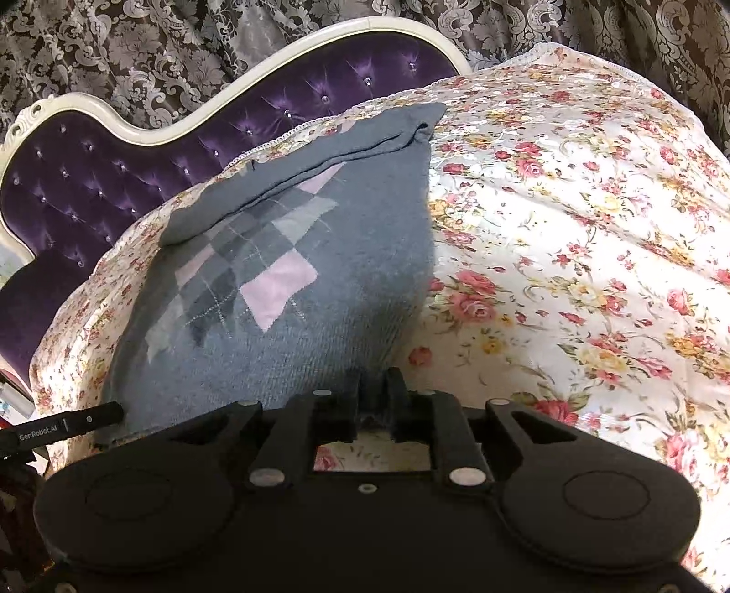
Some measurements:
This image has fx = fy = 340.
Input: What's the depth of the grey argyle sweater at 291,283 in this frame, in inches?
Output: 9.2 inches.
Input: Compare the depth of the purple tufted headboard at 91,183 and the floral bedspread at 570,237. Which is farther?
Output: The purple tufted headboard.
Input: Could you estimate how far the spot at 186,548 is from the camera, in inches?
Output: 1.4 inches.
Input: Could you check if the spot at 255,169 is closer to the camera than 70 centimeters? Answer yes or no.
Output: Yes.
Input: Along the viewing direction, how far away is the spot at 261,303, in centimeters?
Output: 23.0 centimeters.
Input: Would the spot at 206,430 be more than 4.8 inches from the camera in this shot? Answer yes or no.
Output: No.
